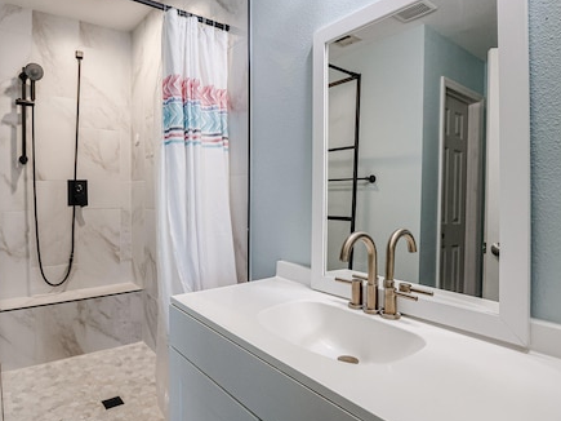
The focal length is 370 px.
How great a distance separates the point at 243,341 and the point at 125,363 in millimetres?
1752

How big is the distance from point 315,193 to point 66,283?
2.05 metres

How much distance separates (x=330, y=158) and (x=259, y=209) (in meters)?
0.44

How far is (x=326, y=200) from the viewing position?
1314 millimetres

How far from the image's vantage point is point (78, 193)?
246 cm

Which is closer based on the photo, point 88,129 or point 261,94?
point 261,94

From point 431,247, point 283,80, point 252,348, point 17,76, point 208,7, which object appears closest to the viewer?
point 252,348

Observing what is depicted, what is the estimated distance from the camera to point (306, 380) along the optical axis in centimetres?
71

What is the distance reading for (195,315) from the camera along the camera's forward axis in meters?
1.04

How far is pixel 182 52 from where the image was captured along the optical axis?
1581 mm

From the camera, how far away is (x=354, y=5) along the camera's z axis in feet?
3.96

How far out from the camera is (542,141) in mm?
864

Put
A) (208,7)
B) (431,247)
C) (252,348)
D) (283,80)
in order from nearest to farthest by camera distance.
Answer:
(252,348), (431,247), (283,80), (208,7)

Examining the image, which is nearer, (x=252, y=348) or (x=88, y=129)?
(x=252, y=348)

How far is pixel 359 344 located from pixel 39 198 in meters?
2.28

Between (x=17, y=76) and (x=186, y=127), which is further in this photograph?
(x=17, y=76)

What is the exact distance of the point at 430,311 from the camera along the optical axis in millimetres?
1028

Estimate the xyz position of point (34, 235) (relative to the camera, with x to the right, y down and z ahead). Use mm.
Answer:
(-1661, 170, 2316)

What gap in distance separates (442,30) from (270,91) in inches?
27.1

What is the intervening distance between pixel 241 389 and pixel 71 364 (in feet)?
6.03

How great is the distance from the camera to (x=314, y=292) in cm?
131

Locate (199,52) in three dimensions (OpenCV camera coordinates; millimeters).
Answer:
(-378, -727, 1639)

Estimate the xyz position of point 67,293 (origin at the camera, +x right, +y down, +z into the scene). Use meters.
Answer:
(-1.48, 0.57, 2.42)
